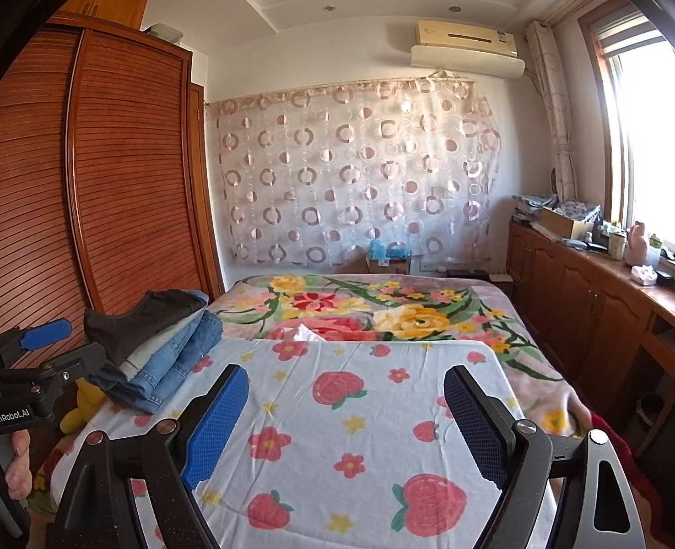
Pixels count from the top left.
[INFO] lens-to-spot at pixel (318, 479) distance: 0.25 meters.
[INFO] farther target (the spot at pixel (264, 196), the spot at pixel (500, 177)): The spot at pixel (264, 196).
[INFO] camera range to the spot at pixel (148, 170): 0.93 meters.
[INFO] lens-to-spot at pixel (521, 196) distance: 1.73 meters.
